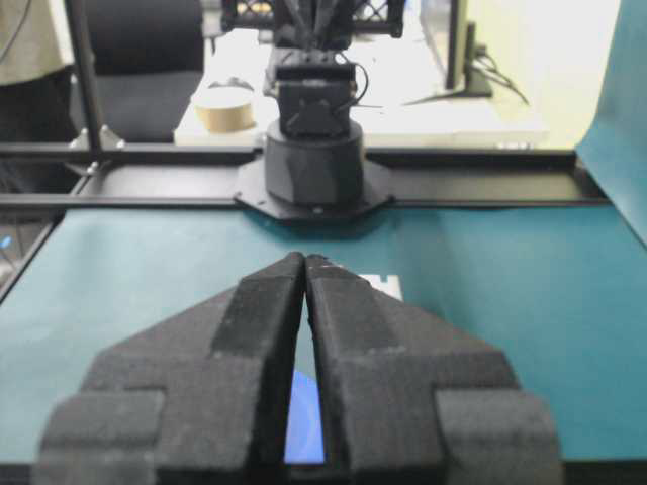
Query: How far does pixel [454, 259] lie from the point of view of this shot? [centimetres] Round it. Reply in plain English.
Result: The estimated depth of pixel [454, 259] from the camera is 72 centimetres.
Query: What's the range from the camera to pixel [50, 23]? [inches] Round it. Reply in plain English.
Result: The z-distance from the camera to pixel [50, 23] is 58 inches.
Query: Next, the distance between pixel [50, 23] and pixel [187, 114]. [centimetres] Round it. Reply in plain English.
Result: Going straight from pixel [50, 23] to pixel [187, 114] covers 52 centimetres.
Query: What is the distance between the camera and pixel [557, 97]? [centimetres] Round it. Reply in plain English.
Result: Relative to the camera, pixel [557, 97] sits at a depth of 147 centimetres.
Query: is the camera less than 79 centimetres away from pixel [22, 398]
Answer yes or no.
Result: Yes
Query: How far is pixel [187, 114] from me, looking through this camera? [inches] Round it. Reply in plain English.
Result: Along the camera's viewing axis, pixel [187, 114] is 47 inches out.
